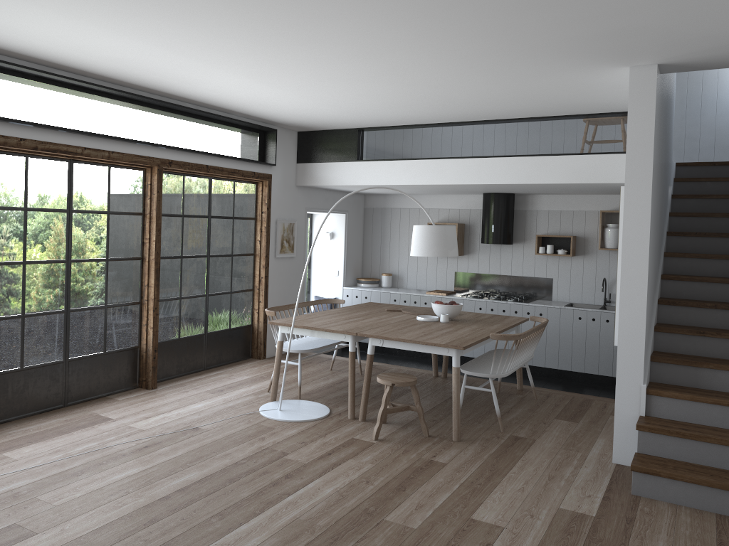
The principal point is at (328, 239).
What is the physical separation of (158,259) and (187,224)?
66 centimetres

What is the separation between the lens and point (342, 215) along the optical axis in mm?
9272

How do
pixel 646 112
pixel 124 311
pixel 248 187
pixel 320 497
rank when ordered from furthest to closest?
pixel 248 187, pixel 124 311, pixel 646 112, pixel 320 497

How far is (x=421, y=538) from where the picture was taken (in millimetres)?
3337

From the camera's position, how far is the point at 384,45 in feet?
13.6

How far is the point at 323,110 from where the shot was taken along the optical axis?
655 cm

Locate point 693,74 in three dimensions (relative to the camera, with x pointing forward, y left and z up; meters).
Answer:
(7.45, -4.32, 1.96)

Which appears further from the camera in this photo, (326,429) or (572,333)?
(572,333)

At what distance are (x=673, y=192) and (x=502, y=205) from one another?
2147 mm

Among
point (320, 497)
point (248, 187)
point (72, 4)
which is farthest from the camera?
point (248, 187)

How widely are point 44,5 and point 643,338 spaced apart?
14.5ft

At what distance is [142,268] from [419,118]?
3302mm

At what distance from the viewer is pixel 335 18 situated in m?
3.64

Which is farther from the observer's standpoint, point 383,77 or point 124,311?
point 124,311

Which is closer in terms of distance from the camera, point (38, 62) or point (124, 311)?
point (38, 62)

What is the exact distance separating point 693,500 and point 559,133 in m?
3.79

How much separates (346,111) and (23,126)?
122 inches

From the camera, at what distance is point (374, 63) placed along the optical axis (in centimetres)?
461

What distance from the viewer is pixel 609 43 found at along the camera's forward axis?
394 centimetres

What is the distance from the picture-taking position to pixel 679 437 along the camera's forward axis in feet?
13.4

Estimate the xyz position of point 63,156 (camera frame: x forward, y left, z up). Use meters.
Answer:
(5.26, 2.22, 0.69)

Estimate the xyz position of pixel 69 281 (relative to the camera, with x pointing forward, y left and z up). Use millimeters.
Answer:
(5438, 2236, -368)

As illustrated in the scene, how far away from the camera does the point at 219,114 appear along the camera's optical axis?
6794 millimetres
